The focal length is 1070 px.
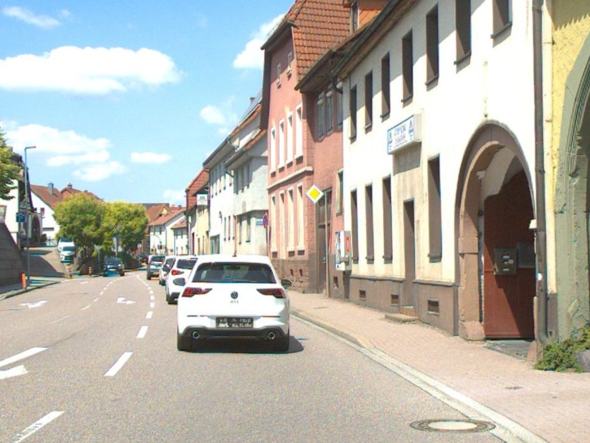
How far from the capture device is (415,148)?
68.8 ft

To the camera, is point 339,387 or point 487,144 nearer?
point 339,387

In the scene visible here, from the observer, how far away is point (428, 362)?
1467 cm

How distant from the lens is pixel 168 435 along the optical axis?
8826 mm

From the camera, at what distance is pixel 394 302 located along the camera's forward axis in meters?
22.9

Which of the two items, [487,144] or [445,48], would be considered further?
[445,48]

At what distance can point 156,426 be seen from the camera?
9.28 metres

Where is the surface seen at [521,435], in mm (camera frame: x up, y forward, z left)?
(-1708, 8841, -1900)

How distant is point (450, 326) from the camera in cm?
1825

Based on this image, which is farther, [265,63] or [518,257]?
[265,63]

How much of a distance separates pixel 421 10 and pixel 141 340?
314 inches

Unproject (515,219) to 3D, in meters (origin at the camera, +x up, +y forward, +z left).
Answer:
(0.03, 17.77, -3.70)

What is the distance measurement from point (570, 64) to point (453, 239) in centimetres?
579

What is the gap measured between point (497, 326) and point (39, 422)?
9.83m

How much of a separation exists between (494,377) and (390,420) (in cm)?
315

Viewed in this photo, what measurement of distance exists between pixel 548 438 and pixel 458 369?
4935mm

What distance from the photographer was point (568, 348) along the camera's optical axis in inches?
508

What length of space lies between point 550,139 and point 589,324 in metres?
2.26

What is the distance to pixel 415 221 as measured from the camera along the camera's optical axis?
21.8 m

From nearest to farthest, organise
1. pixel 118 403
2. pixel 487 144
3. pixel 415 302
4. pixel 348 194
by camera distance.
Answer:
pixel 118 403 < pixel 487 144 < pixel 415 302 < pixel 348 194

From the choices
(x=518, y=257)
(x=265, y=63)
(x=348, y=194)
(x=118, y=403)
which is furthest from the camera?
(x=265, y=63)

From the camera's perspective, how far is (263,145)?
167 ft

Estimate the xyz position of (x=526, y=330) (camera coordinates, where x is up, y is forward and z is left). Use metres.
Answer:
(-1.74, 17.70, -3.88)
